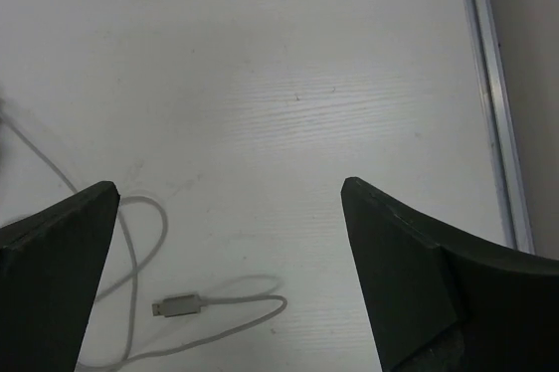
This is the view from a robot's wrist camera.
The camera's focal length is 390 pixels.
**Is the gripper's horizontal pixel coordinate larger or smaller than the plug's, when x is measured from the left edge of the camera image?
[a] larger [b] smaller**
[a] larger

**After spinning the image half a turn, is the plug on the left-hand side?
[a] yes [b] no**
[b] no

